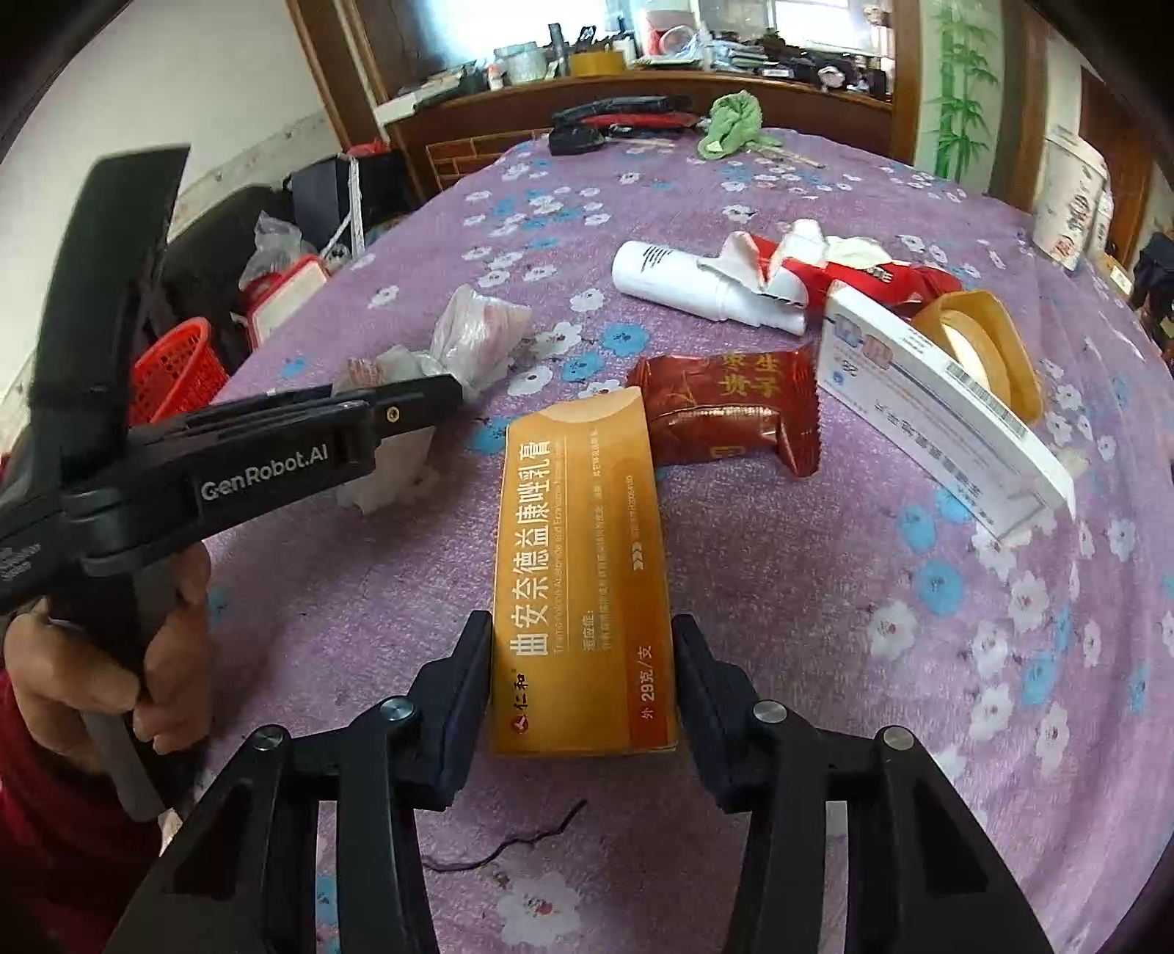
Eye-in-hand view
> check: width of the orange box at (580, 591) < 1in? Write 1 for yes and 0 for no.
0
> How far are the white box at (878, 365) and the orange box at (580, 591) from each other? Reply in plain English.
Somewhere around 5.2in.
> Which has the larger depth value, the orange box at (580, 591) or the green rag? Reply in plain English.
My answer is the green rag.
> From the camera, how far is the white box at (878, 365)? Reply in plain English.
5.2in, roughly.
